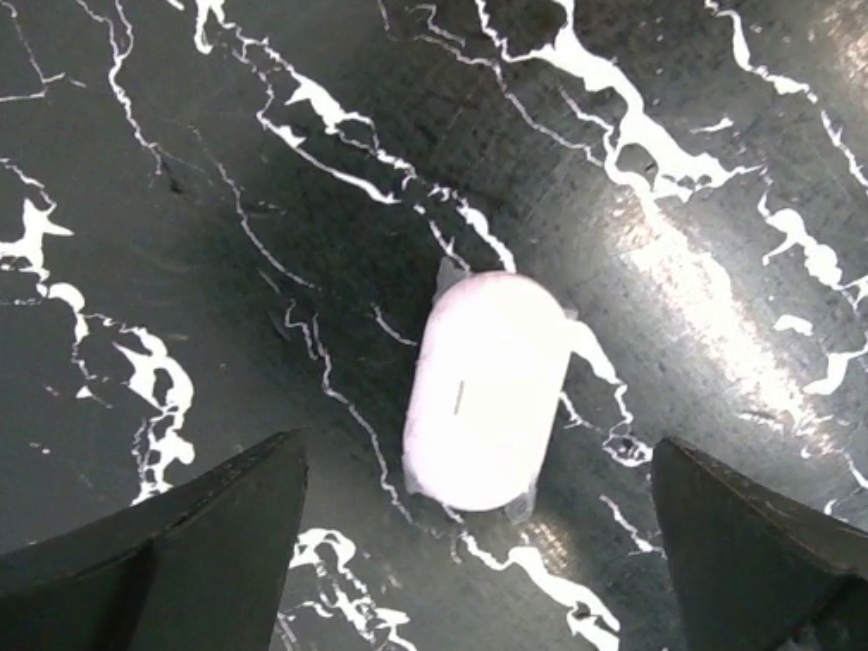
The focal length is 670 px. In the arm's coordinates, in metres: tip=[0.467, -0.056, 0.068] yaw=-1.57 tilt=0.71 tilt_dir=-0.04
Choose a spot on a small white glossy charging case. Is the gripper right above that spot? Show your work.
Small white glossy charging case: pixel (496, 338)
Where the gripper would land: (474, 419)
Offset right in the picture ≈ 0.006 m
Offset up in the picture ≈ 0.022 m
Picture right, in the arm's axes = (cos(yaw), sin(yaw)) = (cos(-1.57), sin(-1.57)) = (0.001, -1.000)
Picture up, in the arm's axes = (-sin(yaw), cos(yaw)) = (1.000, 0.001)
Move = offset right × picture right + offset up × picture up = 0.006 × (0.001, -1.000) + 0.022 × (1.000, 0.001) = (0.022, -0.006) m
Target = tip + move = (0.467, -0.056) + (0.022, -0.006) = (0.489, -0.062) m
Distance to move = √(0.022² + (-0.006)²) = 0.023 m
Lined up (within 0.02 m)? 0.023 ≥ 0.02, so no
